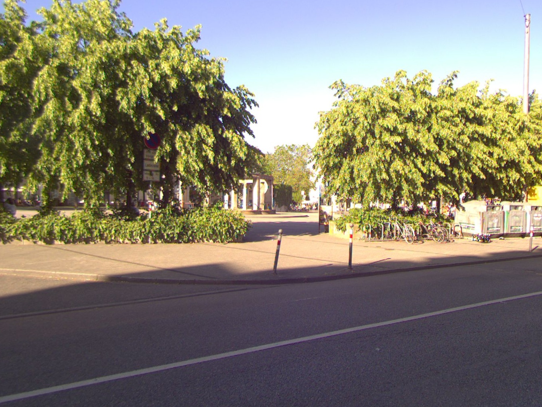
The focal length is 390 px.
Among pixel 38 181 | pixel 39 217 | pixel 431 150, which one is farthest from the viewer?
pixel 431 150

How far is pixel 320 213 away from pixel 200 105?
7.87 m

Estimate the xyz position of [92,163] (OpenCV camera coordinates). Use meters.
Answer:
(-5.68, -1.22, 12.98)

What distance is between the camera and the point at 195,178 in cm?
1390

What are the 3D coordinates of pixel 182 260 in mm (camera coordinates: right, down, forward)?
(-2165, 1344, 9902)

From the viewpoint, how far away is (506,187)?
19.3 meters

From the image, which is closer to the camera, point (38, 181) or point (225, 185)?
point (38, 181)

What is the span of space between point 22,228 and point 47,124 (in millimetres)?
3402

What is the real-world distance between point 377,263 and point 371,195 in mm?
7135

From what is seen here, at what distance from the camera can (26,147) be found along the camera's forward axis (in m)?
14.8

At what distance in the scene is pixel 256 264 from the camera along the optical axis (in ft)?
31.3

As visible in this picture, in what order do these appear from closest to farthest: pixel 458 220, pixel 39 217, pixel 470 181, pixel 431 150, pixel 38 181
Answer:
1. pixel 38 181
2. pixel 39 217
3. pixel 431 150
4. pixel 458 220
5. pixel 470 181

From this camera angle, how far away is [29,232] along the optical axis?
13.0m

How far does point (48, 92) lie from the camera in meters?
11.7

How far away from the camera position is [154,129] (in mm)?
13680

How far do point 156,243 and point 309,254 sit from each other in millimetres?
5155

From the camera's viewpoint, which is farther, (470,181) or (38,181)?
(470,181)

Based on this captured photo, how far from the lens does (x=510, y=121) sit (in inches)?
734

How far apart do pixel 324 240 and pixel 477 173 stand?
7825mm

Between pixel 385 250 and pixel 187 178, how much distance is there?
7264 millimetres

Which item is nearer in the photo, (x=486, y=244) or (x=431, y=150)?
(x=486, y=244)

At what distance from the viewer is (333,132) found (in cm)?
1611

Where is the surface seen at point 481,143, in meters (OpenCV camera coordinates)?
(9.32, -2.55, 16.91)
